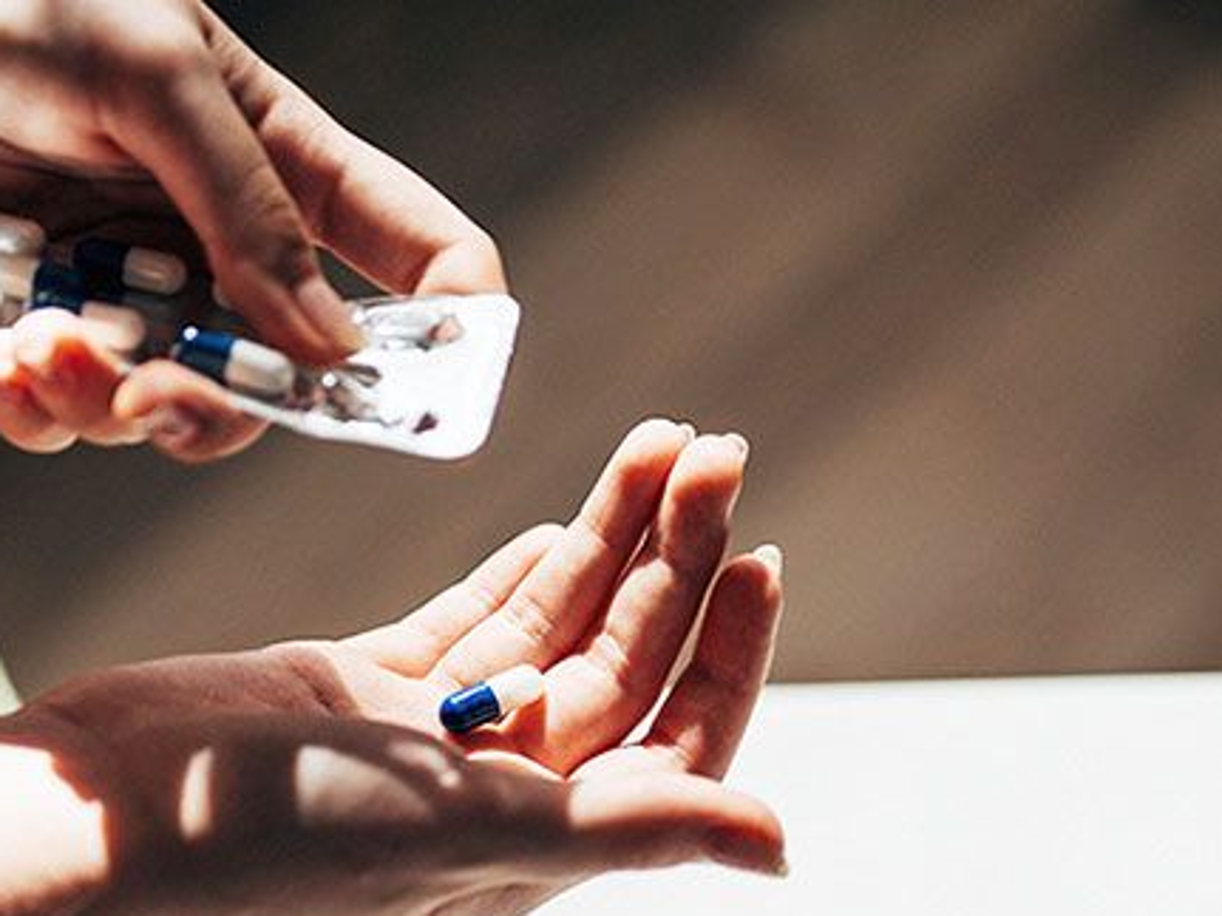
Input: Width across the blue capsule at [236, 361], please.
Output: 0.8 centimeters
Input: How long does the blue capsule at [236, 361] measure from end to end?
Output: 2.0 centimeters
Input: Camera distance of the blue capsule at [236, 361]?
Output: 58.0 centimeters
